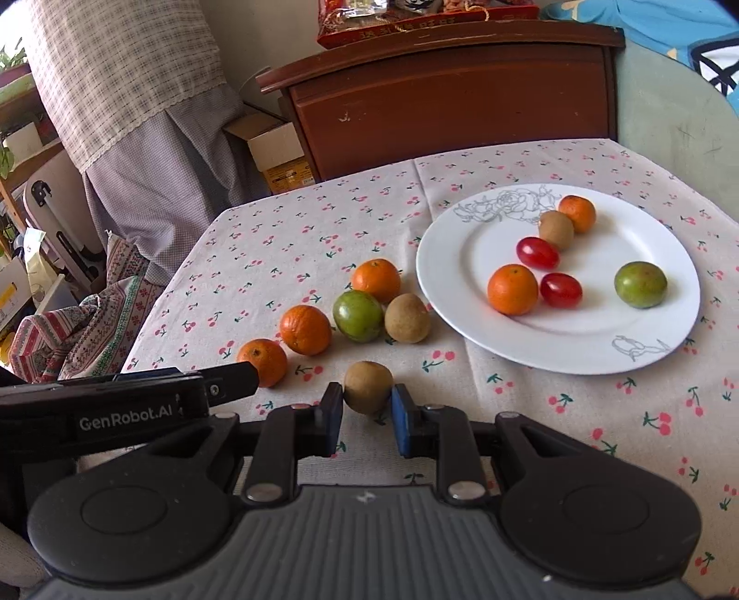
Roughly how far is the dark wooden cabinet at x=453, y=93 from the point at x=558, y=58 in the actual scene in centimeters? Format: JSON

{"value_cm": 15.4}

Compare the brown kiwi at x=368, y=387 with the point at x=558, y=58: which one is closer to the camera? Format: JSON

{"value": "brown kiwi at x=368, y=387"}

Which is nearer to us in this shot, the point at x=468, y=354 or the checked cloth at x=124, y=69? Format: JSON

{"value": "point at x=468, y=354"}

